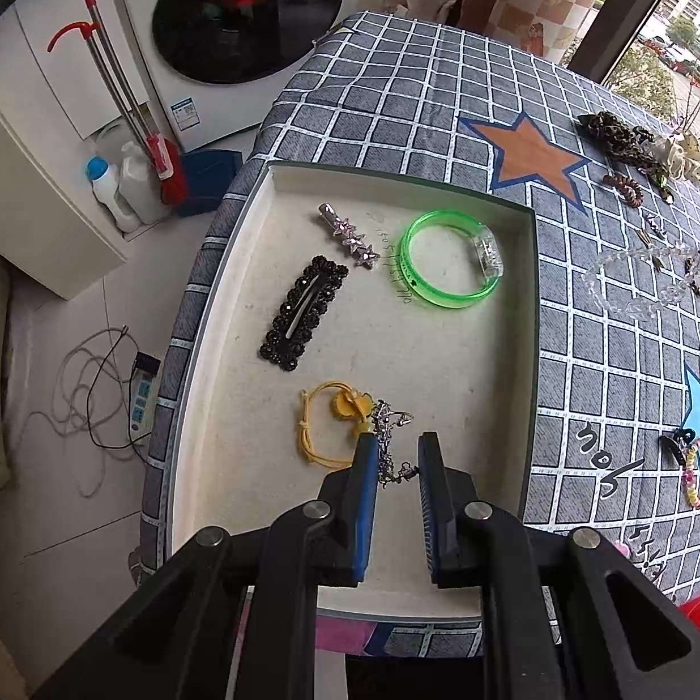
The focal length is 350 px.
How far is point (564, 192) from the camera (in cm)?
30.0
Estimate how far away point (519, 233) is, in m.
0.258
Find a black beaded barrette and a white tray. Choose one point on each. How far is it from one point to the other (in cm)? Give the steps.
Black beaded barrette: at (308, 300), depth ≈ 22.7 cm
White tray: at (462, 368), depth ≈ 23.6 cm
Difference across the image ≈ 11.4 cm
Depth difference = 23.6 - 22.7 = 0.9 cm
Distance = sqrt(difference across the image^2 + depth difference^2) = sqrt(11.4^2 + 0.9^2) = 11.4 cm
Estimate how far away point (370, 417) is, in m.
0.217
